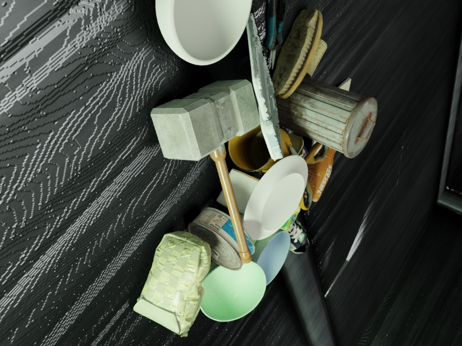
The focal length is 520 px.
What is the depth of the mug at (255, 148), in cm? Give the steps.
Opposite edges: (227, 150), (290, 150)
Physical span ≈ 12.3 cm
Apparent span = 290 − 227 = 63 px
Depth = focal length × physical span / apparent span = 520 × 12.3 / 63 = 101.5 cm
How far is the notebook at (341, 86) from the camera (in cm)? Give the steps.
Opposite edges: (346, 78), (315, 161)
Physical span ≈ 22.9 cm
Apparent span = √((346 − 315)² + (161 − 78)²) = 89 px
Depth = focal length × physical span / apparent span = 520 × 22.9 / 89 = 133.8 cm
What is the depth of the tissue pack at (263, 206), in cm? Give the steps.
Opposite edges: (273, 166), (272, 234)
Physical span ≈ 14.6 cm
Apparent span = √((273 − 272)² + (234 − 166)²) = 68 px
Depth = focal length × physical span / apparent span = 520 × 14.6 / 68 = 111.6 cm
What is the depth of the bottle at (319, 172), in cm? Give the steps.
Opposite edges: (326, 147), (312, 201)
Physical span ≈ 13.2 cm
Apparent span = √((326 − 312)² + (201 − 147)²) = 56 px
Depth = focal length × physical span / apparent span = 520 × 13.2 / 56 = 122.6 cm
